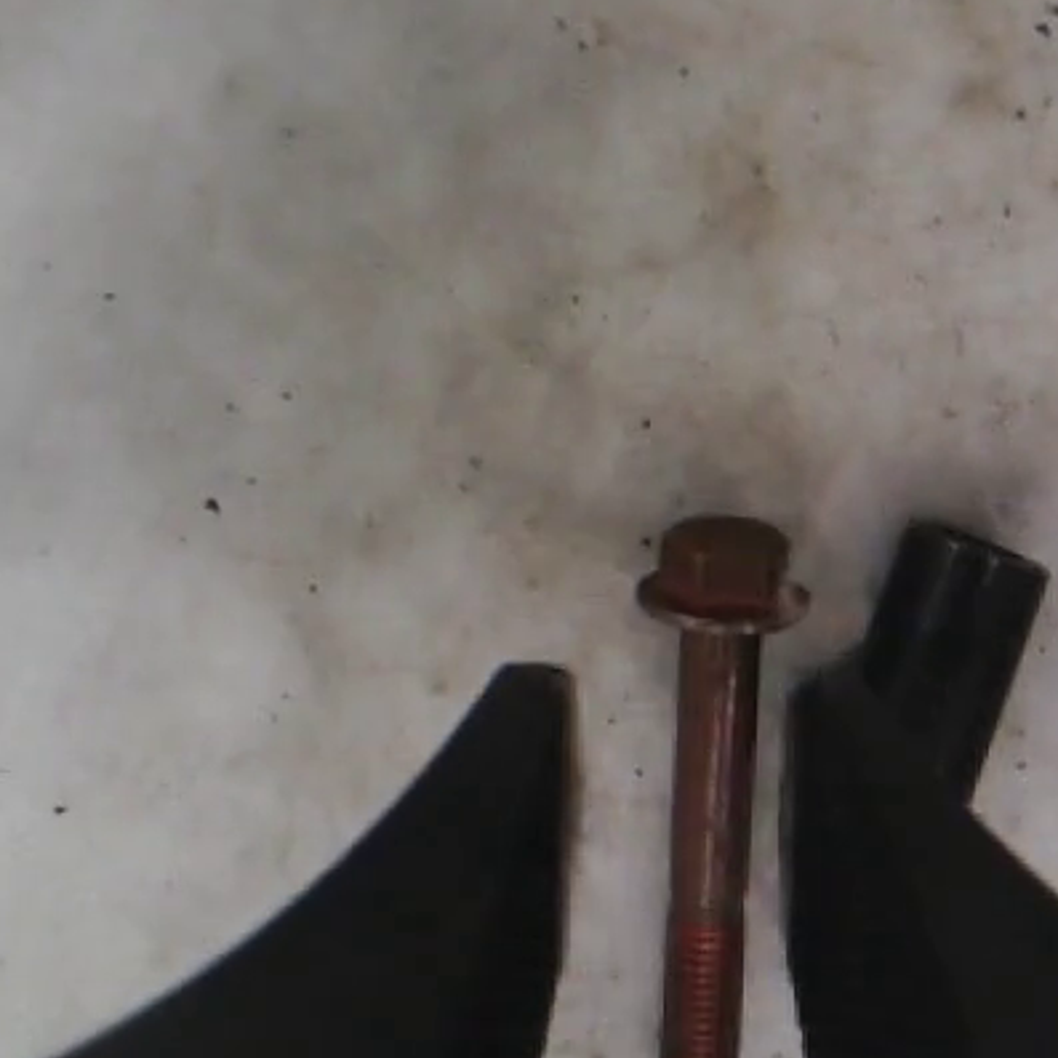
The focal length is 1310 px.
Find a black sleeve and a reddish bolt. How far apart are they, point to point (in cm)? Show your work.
Black sleeve: at (960, 619), depth ≈ 15.5 cm
Reddish bolt: at (715, 816), depth ≈ 15.9 cm
Difference in the image plane ≈ 3.8 cm
Depth difference = 15.9 - 15.5 = 0.4 cm
Distance = sqrt(difference in the image plane^2 + depth difference^2) = sqrt(3.8^2 + 0.4^2) = 3.8 cm
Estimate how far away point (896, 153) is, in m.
0.163
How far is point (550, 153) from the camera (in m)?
0.158
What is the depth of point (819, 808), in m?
0.099
